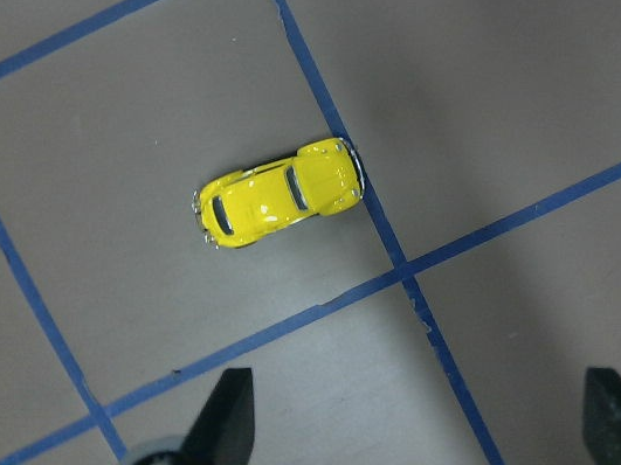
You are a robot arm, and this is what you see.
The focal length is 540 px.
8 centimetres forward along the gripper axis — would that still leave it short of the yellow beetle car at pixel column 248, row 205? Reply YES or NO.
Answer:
YES
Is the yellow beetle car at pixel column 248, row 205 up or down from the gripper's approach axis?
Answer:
In gripper coordinates, pointing straight at the yellow beetle car at pixel column 248, row 205 requires the gripper to move up.
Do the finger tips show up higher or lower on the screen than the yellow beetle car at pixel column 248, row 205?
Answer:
In the picture, the finger tips appear lower than the yellow beetle car at pixel column 248, row 205.
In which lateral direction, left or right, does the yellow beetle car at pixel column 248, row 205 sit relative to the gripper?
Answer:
To bring the tool in line with the yellow beetle car at pixel column 248, row 205, nudge it left.
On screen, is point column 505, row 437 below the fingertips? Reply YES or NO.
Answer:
YES.
